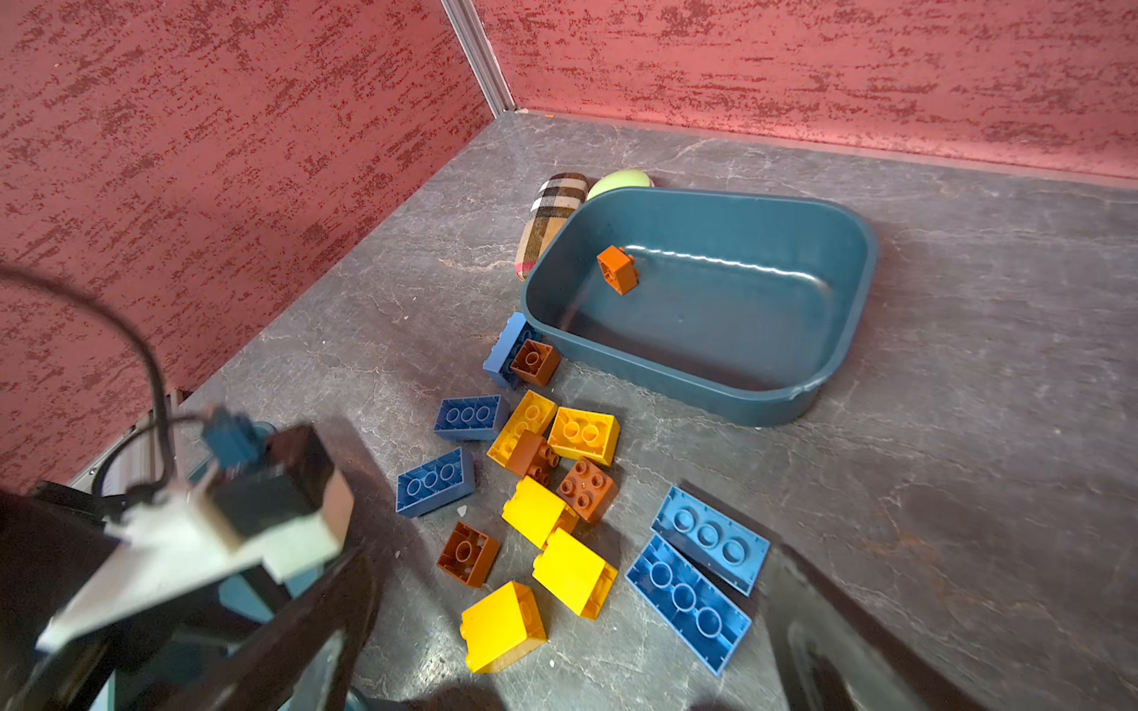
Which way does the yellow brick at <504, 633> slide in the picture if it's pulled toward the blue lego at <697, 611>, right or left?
right
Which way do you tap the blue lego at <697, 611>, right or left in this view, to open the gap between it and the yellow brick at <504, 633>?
right
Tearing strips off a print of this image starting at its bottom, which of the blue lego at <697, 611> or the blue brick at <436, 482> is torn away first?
the blue lego
